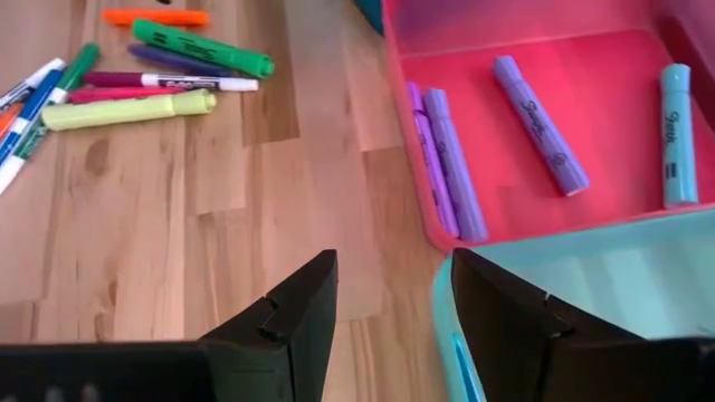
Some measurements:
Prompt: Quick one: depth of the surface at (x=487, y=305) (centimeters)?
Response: 8.1 cm

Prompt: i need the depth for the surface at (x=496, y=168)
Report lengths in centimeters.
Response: 26.9 cm

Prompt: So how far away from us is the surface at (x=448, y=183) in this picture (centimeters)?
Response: 24.9 cm

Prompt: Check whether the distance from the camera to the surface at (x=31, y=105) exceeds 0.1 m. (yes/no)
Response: yes

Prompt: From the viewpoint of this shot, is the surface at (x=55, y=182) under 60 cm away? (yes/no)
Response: yes

